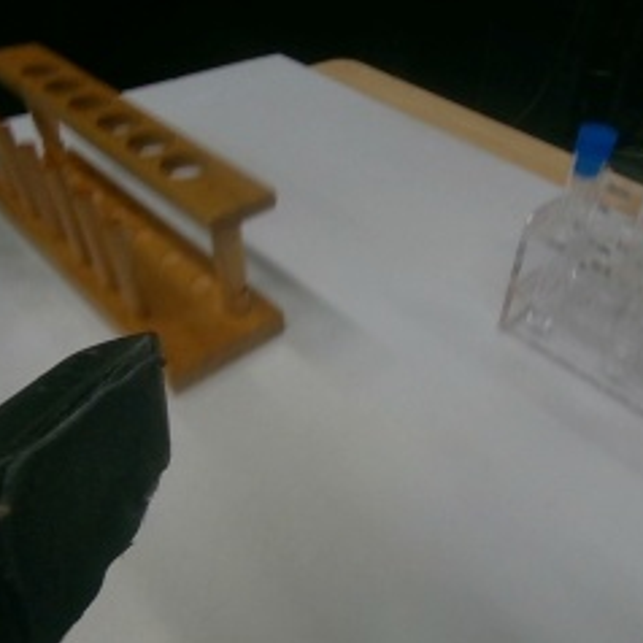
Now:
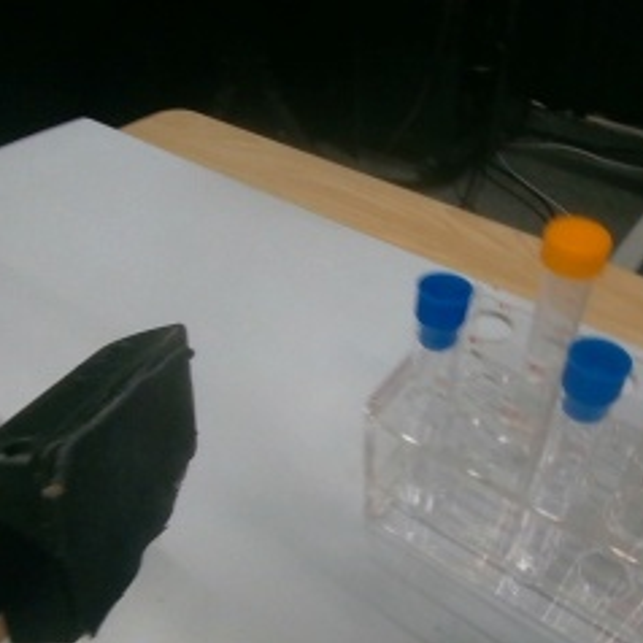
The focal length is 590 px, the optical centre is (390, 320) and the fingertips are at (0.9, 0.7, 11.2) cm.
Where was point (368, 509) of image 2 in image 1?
[504, 320]
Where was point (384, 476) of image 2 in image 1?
[524, 284]
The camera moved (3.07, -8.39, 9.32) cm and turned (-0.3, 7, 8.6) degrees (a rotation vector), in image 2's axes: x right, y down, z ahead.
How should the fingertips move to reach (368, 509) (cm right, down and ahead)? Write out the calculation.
Same point in image 1: (504, 320)
Lens distortion: small
Without the rotation = (504, 320) rotated by (0.3, -7, -8.6) degrees = (429, 306)
Parallax in y = 306 - 509 = -203 px
Pixels from centre = 306 - 320 = -14 px
Depth = (focal length * move down - pixels from centre * move ahead) / parallax = (590 * (-8.39) - (-14) * 9.32) / (-203) = (-4950.1 - (-130.48)) / (-203) = -4819.62 / (-203) = 23.7 cm
Right of the camera = (x - centre x) * depth / focal length = (368 - 390) * 23.7 / 590 = -0.9 cm
Down from the camera = (y - centre y) * depth / focal length = (509 - 320) * 23.7 / 590 = 7.6 cm
From the fingertips = (right, down, depth) - fingertips = (-0.9, 7.6, 23.7) - (0.9, 0.7, 11.2) = (-1.8, 6.9, 12.5) cm
Is that point where the fingertips would close? no
